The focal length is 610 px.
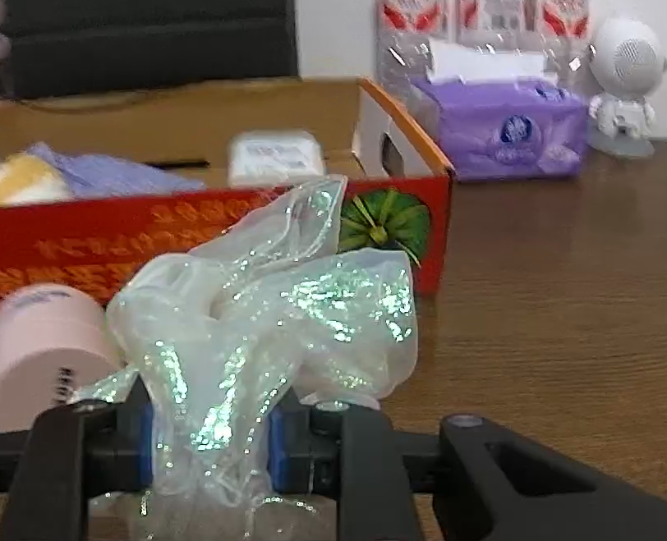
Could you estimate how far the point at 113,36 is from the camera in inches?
18.30

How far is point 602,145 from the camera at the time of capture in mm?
569

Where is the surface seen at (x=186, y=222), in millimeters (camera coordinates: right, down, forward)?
(-70, -23, 288)

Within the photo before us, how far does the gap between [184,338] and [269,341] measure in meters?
0.018

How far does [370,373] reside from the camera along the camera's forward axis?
0.135 meters

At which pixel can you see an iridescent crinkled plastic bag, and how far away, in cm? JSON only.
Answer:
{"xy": [251, 332], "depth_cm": 13.1}

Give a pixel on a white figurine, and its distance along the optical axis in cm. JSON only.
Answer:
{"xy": [622, 84], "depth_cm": 53.9}

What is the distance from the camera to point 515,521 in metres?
0.066

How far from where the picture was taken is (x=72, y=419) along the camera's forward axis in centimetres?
8.6

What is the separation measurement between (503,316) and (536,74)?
0.281 m

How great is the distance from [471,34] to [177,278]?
481 millimetres

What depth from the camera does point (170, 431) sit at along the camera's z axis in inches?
4.40

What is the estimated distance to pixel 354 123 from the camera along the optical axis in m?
0.507

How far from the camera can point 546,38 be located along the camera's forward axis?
53.0 centimetres

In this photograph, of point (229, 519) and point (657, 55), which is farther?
point (657, 55)

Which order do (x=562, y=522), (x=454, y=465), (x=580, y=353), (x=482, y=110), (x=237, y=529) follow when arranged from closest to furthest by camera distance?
(x=562, y=522)
(x=454, y=465)
(x=237, y=529)
(x=580, y=353)
(x=482, y=110)

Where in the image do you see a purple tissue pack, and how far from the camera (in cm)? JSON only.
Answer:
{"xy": [499, 131], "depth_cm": 46.4}

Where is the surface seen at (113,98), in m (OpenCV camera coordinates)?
(-0.179, -0.143, 0.467)

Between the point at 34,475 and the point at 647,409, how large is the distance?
0.866 ft

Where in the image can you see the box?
(144, 249)

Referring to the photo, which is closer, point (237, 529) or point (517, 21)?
point (237, 529)
